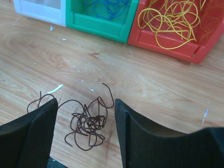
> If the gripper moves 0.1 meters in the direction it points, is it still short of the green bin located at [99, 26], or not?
yep
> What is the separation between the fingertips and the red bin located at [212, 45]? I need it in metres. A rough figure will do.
~0.20 meters
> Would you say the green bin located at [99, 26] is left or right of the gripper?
right
